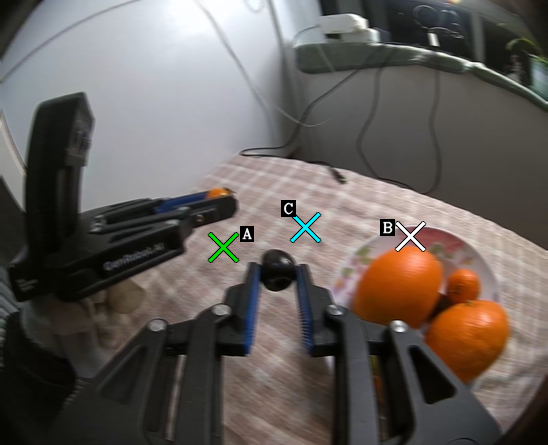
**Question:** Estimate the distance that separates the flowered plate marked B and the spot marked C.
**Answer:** 123 mm.

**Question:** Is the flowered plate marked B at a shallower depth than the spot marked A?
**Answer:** Yes.

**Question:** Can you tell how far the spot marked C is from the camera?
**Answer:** 251 mm.

